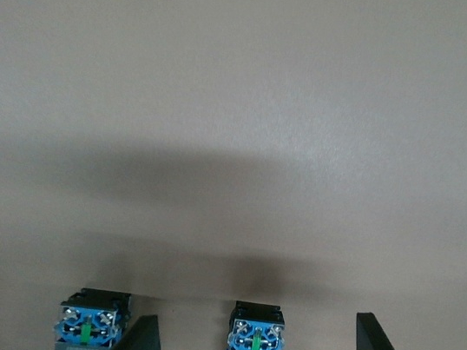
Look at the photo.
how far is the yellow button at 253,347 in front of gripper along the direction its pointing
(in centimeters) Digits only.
4.7
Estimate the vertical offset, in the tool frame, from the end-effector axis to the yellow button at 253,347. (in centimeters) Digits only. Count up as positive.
-4.3
